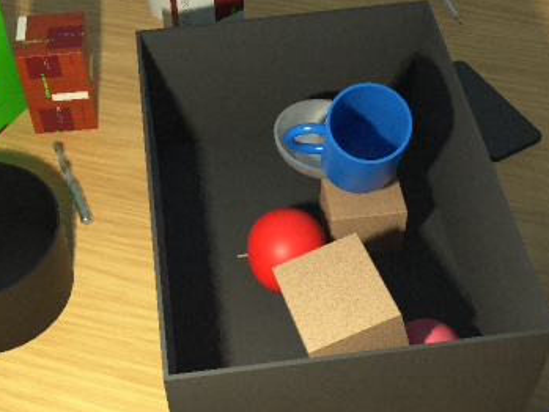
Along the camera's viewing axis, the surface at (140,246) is 1.002 m out.
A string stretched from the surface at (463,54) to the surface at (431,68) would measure 0.215 m.
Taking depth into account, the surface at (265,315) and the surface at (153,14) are 0.482 m apart.
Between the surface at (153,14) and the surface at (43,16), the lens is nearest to the surface at (43,16).
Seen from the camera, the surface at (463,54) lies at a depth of 1.186 m.
